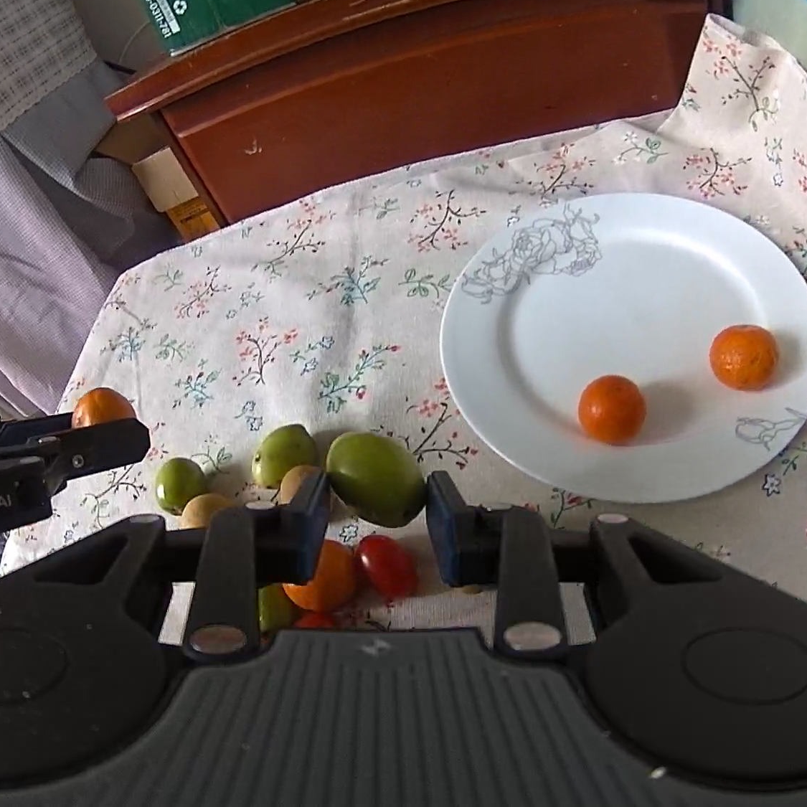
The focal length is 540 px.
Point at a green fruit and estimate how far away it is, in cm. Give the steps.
Position in the image: (375, 475)
Edge pixels: (336, 439), (417, 514)
Size in the image = √((417 − 336)² + (514 − 439)²) = 110 px
Actual size ≈ 3.1 cm
Distance from the camera = focal length × actual size / size in the image = 540 × 3.1 / 110 = 15.2 cm
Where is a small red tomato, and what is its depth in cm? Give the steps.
Position in the image: (387, 565)
Edge pixels: (368, 580), (407, 551)
Size in the image = √((407 − 368)² + (580 − 551)²) = 49 px
Actual size ≈ 2.0 cm
Distance from the camera = focal length × actual size / size in the image = 540 × 2.0 / 49 = 22.0 cm
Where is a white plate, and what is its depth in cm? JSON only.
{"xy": [595, 287], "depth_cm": 28.2}
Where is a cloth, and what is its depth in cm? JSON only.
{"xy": [303, 313], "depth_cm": 35.6}
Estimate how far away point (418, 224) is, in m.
0.371
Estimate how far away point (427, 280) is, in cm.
33.8
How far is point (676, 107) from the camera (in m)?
0.331
